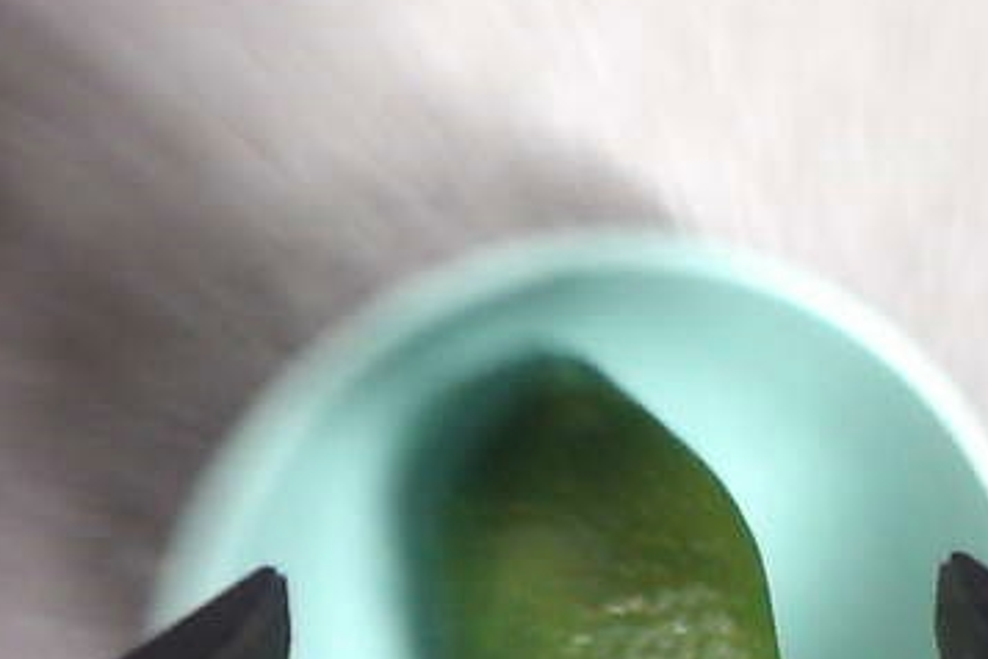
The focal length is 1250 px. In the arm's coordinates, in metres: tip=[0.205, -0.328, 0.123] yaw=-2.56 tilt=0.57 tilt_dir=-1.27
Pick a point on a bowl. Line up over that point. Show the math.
Bowl: at (875, 461)
Where the gripper would land: (560, 578)
Error right in the image ≈ 0.052 m
Error up in the image ≈ 0.017 m
Image right, in the arm's axes = (cos(yaw), sin(yaw)) = (cos(-2.56), sin(-2.56)) = (-0.836, -0.549)
Image up, in the arm's axes = (-sin(yaw), cos(yaw)) = (0.549, -0.836)
Move = error right · image right + error up · image up = 0.052 · (-0.836, -0.549) + 0.017 · (0.549, -0.836) = (-0.034, -0.043) m
Goal = tip + move = (0.205, -0.328) + (-0.034, -0.043) = (0.171, -0.371) m
Length of the move = √((-0.034)² + (-0.043)²) = 0.055 m
Lined up before moving (within 0.02 m)? 0.055 ≥ 0.02, so no
